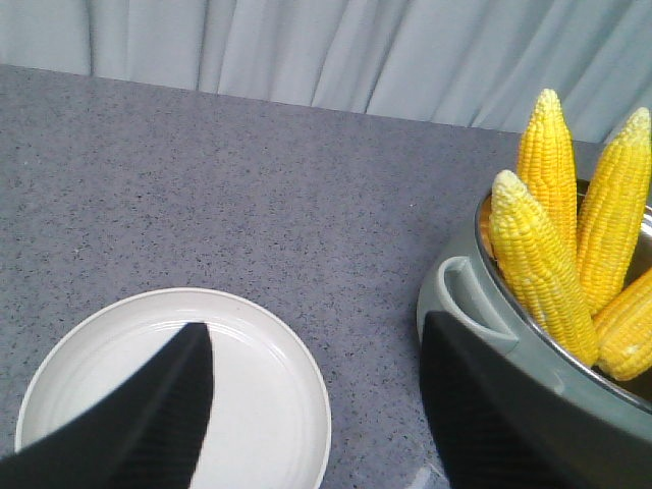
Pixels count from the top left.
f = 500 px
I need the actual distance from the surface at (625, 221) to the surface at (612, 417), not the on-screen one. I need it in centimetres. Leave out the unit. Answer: 18.2
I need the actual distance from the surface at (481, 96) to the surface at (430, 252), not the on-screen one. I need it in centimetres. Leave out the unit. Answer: 33.0
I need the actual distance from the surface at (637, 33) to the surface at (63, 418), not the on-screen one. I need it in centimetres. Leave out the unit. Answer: 84.9
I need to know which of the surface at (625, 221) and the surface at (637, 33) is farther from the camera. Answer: surface at (637, 33)
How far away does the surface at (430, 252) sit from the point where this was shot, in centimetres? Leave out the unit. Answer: 55.2
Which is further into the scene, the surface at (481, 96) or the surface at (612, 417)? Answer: surface at (481, 96)
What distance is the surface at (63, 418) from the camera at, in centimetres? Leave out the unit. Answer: 32.7
